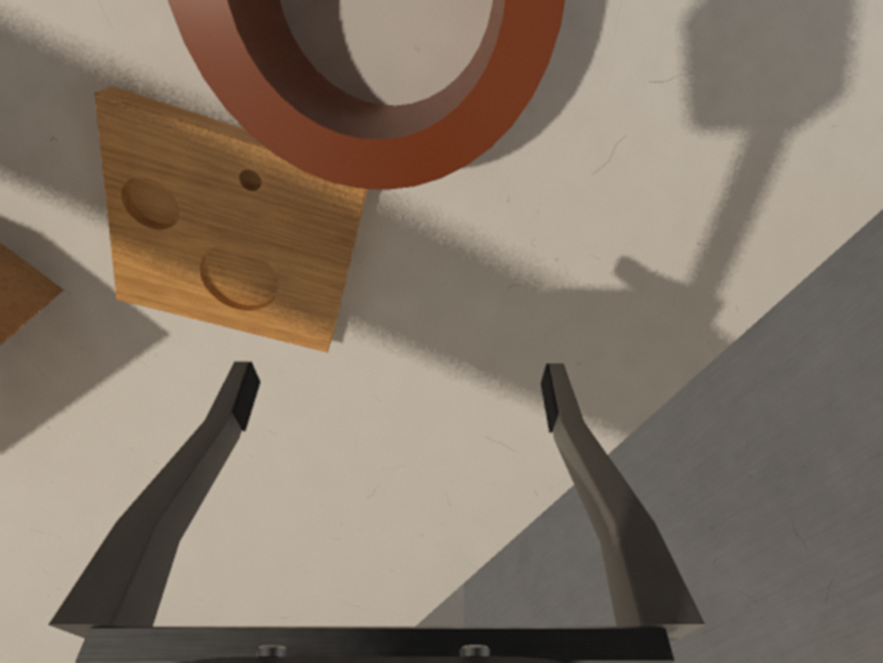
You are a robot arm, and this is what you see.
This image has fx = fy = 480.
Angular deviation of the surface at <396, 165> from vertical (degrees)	90
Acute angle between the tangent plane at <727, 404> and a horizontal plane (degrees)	90
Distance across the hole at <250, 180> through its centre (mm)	9
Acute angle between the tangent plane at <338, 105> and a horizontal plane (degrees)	90
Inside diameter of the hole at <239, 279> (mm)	36
